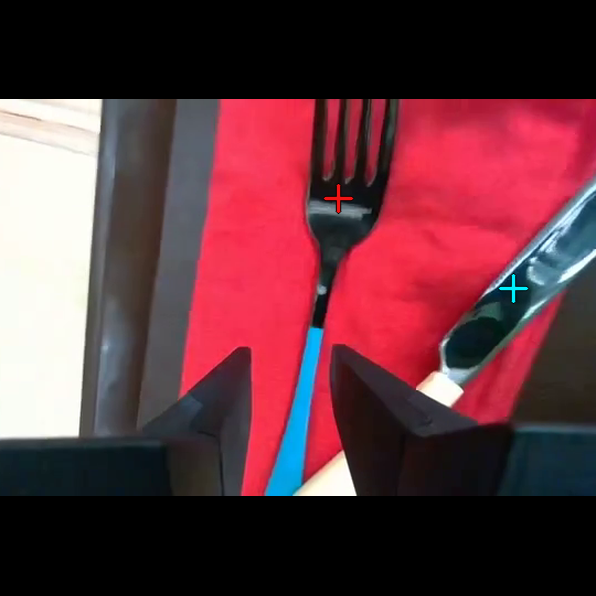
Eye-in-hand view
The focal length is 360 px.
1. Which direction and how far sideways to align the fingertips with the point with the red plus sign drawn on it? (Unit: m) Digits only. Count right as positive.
0.018
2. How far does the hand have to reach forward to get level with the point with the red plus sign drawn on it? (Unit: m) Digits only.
0.031
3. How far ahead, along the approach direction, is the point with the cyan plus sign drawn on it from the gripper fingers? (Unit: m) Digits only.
0.009
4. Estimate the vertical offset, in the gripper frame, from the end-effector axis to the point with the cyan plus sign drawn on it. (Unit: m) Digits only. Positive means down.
-0.019
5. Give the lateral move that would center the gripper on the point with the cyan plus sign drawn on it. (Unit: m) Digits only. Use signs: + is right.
0.070
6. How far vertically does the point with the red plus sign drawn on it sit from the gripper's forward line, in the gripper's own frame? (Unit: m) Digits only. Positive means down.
-0.044
